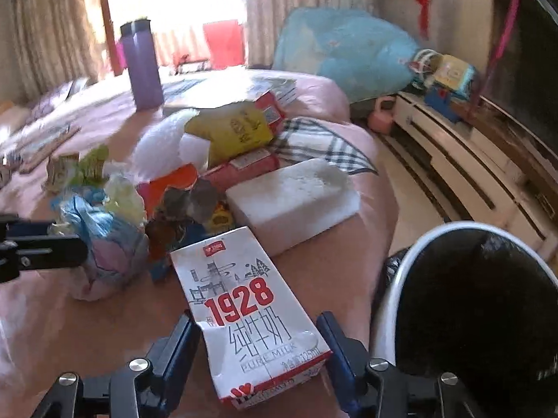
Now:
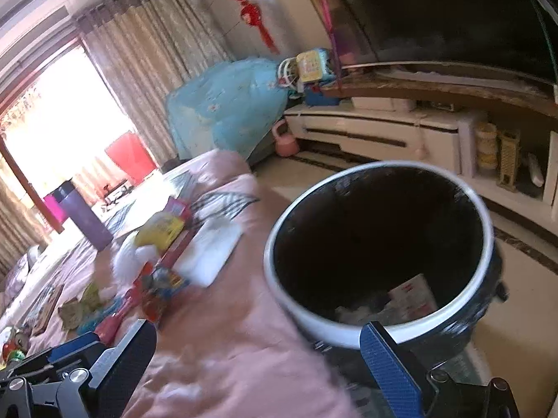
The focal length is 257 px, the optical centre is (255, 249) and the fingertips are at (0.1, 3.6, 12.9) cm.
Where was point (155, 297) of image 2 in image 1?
[174, 227]
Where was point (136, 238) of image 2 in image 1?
[191, 119]
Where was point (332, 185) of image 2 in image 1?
[483, 236]
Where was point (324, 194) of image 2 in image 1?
[469, 240]
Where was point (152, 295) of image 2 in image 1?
[171, 223]
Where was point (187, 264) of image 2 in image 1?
[257, 206]
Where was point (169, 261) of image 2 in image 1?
[225, 180]
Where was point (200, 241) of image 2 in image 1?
[290, 183]
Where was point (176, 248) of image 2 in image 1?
[244, 168]
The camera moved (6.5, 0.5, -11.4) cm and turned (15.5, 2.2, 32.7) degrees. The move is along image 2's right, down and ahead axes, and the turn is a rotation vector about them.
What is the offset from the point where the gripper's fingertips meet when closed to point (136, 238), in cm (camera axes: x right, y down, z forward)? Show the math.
Same point in image 1: (191, 119)
Lens distortion: too large to triangulate
Depth by eye ≈ 32.0 cm
Right of the camera ≈ -16.2 cm
Down from the camera ≈ -1.5 cm
Offset = (right, down, depth) - fingertips = (-16.2, -1.5, 32.0) - (0.1, 3.6, 12.9) = (-16.3, -5.1, 19.1) cm
Between the fingers? no
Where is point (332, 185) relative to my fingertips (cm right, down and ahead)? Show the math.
Same point in image 1: (483, 236)
Lens distortion: too large to triangulate
Depth by eye ≈ 26.9 cm
Right of the camera ≈ 8.5 cm
Down from the camera ≈ -7.1 cm
Offset = (right, down, depth) - fingertips = (8.5, -7.1, 26.9) - (0.1, 3.6, 12.9) = (8.4, -10.7, 14.0) cm
Between the fingers? no
